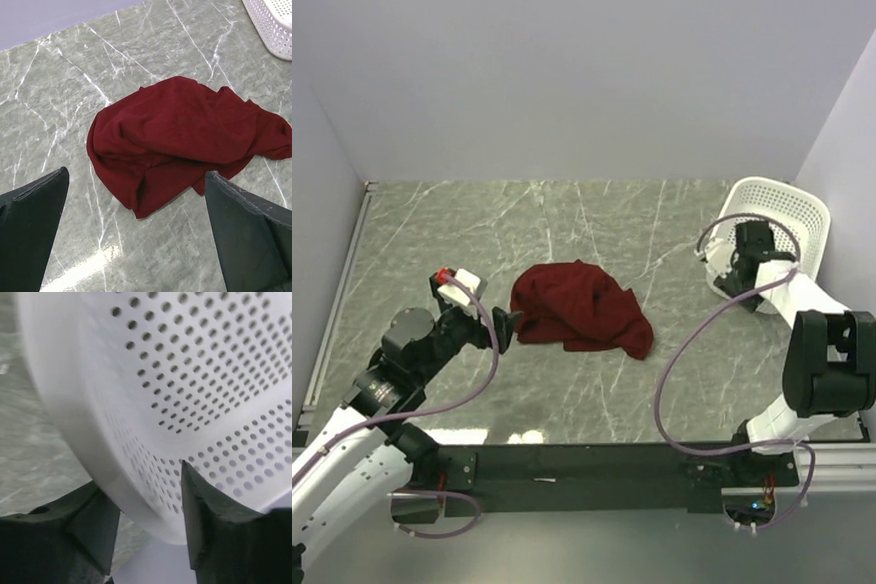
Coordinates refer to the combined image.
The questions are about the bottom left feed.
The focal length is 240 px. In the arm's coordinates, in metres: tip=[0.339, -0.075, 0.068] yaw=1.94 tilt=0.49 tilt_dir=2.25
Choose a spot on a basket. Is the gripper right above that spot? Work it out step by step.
Basket: pixel (204, 383)
Where the gripper would land: (133, 437)
Gap right in the picture ≈ 0.066 m
Gap up in the picture ≈ 0.018 m
Picture right, in the arm's axes = (cos(yaw), sin(yaw)) = (cos(1.94), sin(1.94)) = (-0.361, 0.933)
Picture up, in the arm's axes = (-sin(yaw), cos(yaw)) = (-0.933, -0.361)
Move = gap right × picture right + gap up × picture up = 0.066 × (-0.361, 0.933) + 0.018 × (-0.933, -0.361) = (-0.041, 0.055) m
New position = tip + move = (0.339, -0.075) + (-0.041, 0.055) = (0.298, -0.020) m
Distance to move = √((-0.041)² + 0.055²) = 0.069 m
Lined up (within 0.02 m)? 0.069 ≥ 0.02, so no
